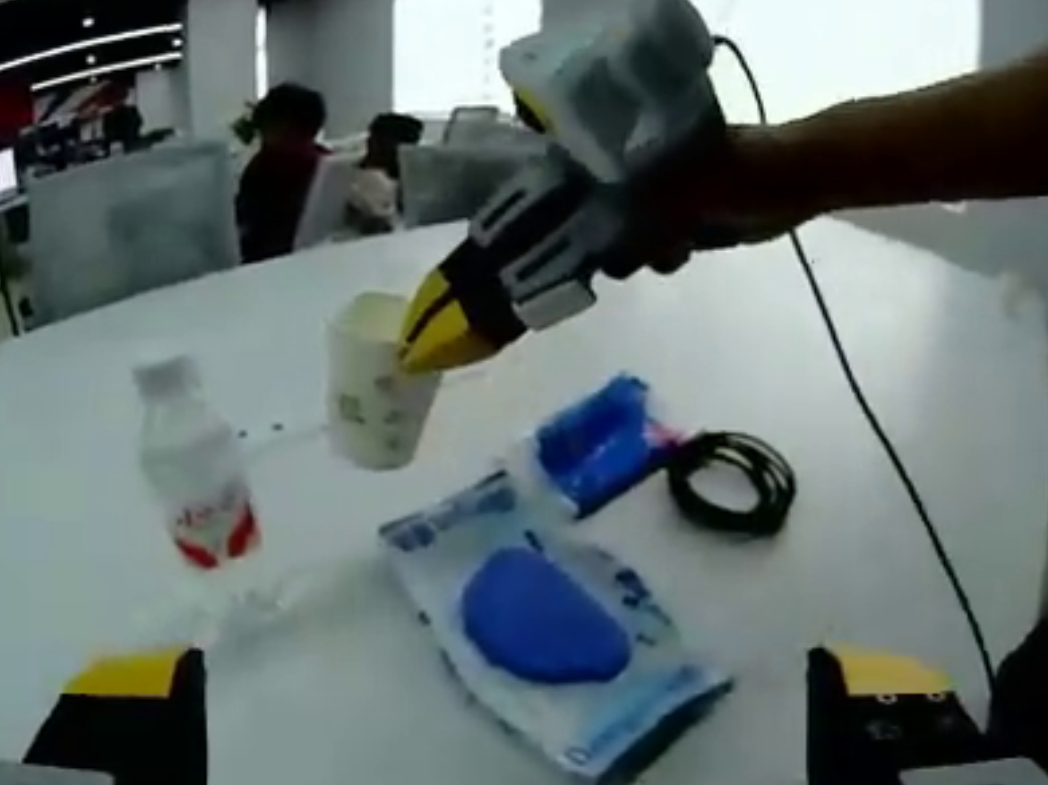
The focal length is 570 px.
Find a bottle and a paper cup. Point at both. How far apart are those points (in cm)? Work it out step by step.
Bottle: at (192, 455), depth: about 23.5 cm
Paper cup: at (377, 404), depth: about 29.3 cm
Gap in the image plane: about 8.3 cm
Depth gap = 29.3 - 23.5 = 5.8 cm
Distance = sqrt(gap in the image plane^2 + depth gap^2) = sqrt(8.3^2 + 5.8^2) = 10.1 cm
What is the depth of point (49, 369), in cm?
60.6
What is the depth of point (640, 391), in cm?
49.1
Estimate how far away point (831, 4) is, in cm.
175.1
